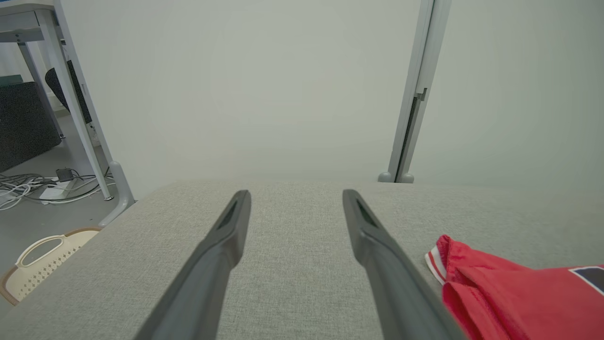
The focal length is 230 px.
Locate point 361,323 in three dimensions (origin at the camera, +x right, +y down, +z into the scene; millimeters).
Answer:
(51, 127, 200)

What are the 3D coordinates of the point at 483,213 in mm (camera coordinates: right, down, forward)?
(277, 52, 347)

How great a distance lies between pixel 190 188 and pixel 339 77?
1.617 ft

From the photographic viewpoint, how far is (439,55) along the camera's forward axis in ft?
1.986

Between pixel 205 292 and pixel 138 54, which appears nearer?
pixel 205 292

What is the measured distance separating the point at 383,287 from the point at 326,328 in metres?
0.161

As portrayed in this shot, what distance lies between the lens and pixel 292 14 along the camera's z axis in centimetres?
59.2

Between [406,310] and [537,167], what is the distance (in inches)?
38.70

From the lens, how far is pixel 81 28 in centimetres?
62.8

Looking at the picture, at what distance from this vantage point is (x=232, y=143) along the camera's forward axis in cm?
76.9

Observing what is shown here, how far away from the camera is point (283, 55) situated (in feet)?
2.094

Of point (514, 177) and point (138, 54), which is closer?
point (138, 54)

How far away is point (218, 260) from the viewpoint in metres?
0.070

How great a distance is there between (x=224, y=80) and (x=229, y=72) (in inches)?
1.15

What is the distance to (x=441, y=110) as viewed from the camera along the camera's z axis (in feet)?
2.193

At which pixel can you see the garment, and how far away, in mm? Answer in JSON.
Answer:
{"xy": [509, 298], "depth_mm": 175}

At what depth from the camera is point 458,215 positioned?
342 mm
